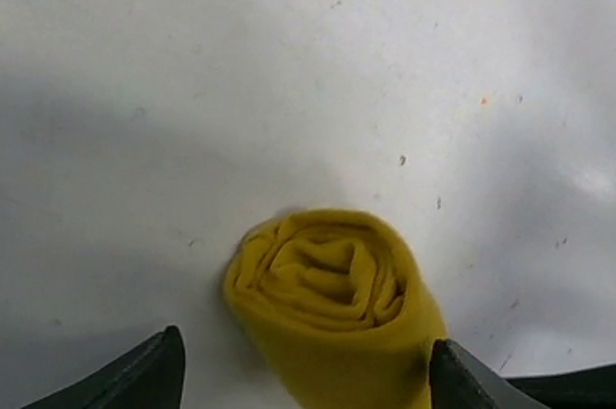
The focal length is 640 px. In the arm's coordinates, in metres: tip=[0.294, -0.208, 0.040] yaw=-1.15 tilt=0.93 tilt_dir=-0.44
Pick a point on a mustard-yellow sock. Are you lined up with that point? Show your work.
Mustard-yellow sock: at (338, 316)
Spot straight below the gripper: (274, 335)
Offset right in the picture ~ 0.013 m
Offset up in the picture ~ 0.003 m
Picture right, in the arm's axes = (cos(yaw), sin(yaw)) = (cos(-1.15), sin(-1.15)) = (0.408, -0.913)
Picture up, in the arm's axes = (-sin(yaw), cos(yaw)) = (0.913, 0.408)
Move = offset right * picture right + offset up * picture up = 0.013 * (0.408, -0.913) + 0.003 * (0.913, 0.408) = (0.008, -0.011) m
Target = tip + move = (0.294, -0.208) + (0.008, -0.011) = (0.302, -0.219) m
Length of the move = sqrt(0.008**2 + (-0.011)**2) = 0.014 m
Lined up (within 0.02 m)? 0.014 < 0.02, so yes
